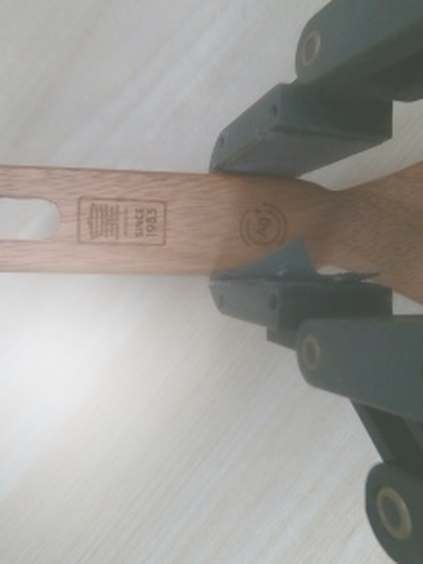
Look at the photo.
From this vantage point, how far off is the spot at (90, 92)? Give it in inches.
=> 5.2
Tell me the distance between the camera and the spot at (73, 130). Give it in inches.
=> 5.2
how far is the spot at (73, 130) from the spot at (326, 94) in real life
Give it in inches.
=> 3.5
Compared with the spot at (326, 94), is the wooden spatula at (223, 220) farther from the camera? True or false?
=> True.
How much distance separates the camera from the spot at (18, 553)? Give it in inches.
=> 5.3
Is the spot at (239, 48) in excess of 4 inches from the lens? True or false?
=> True.
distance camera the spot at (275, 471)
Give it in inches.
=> 5.4
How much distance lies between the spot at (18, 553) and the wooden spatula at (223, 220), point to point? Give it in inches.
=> 5.0
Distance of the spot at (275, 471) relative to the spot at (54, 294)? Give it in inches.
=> 3.6
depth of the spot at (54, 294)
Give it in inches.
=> 5.2
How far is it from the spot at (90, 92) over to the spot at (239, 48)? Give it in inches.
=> 2.0
